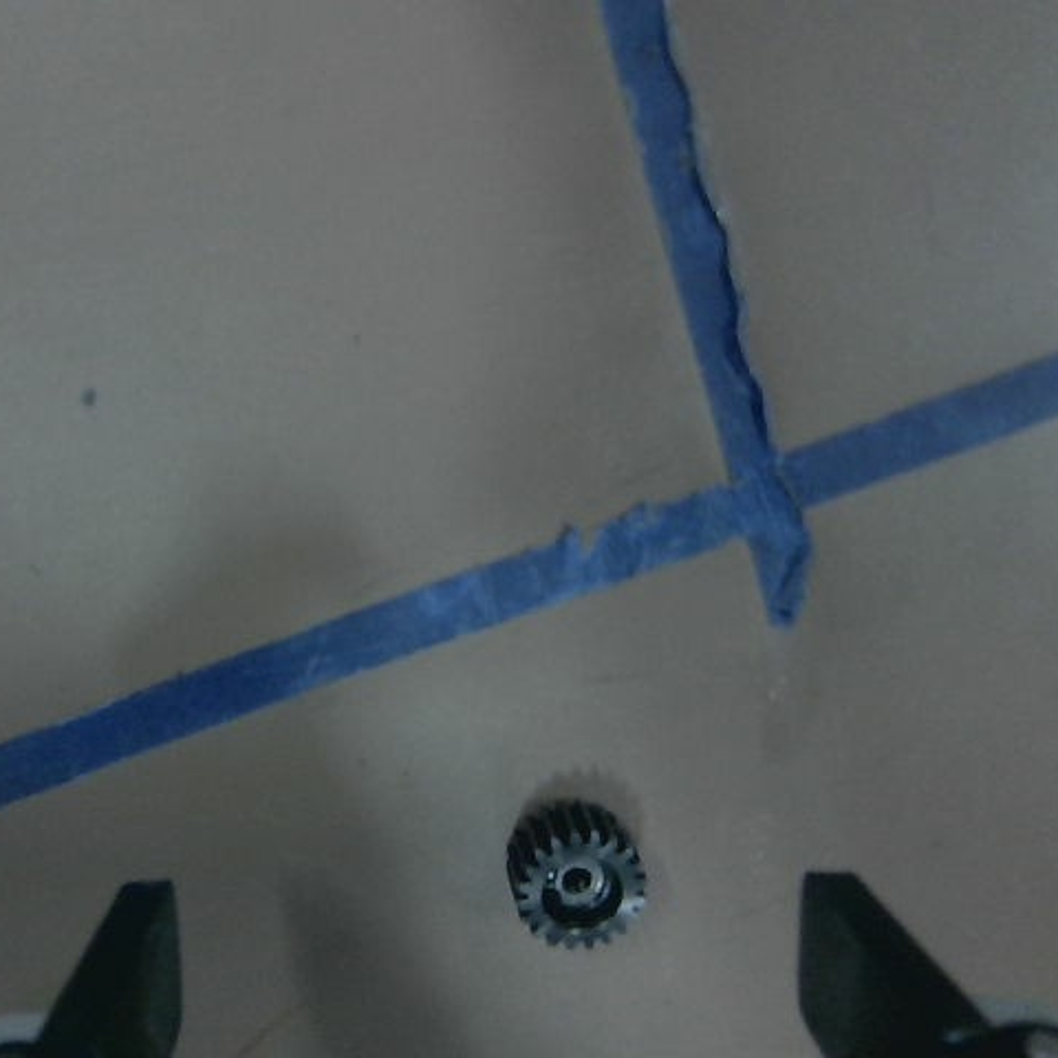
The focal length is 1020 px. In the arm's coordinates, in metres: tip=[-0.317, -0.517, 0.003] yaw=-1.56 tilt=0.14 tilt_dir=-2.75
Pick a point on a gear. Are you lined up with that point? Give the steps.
Gear: at (569, 860)
Going straight down, the gripper lands at: (470, 849)
Gap right in the image ~ 0.016 m
Gap up in the image ~ 0.000 m
Image right, in the arm's axes = (cos(yaw), sin(yaw)) = (cos(-1.56), sin(-1.56)) = (0.011, -1.000)
Image up, in the arm's axes = (-sin(yaw), cos(yaw)) = (1.000, 0.011)
Move = gap right * image right + gap up * image up = 0.016 * (0.011, -1.000) + 0.000 * (1.000, 0.011) = (0.000, -0.016) m
Target = tip + move = (-0.317, -0.517) + (0.000, -0.016) = (-0.317, -0.533) m
Distance to move = sqrt(0.000**2 + (-0.016)**2) = 0.016 m
Lined up (within 0.02 m)? 0.016 < 0.02, so yes
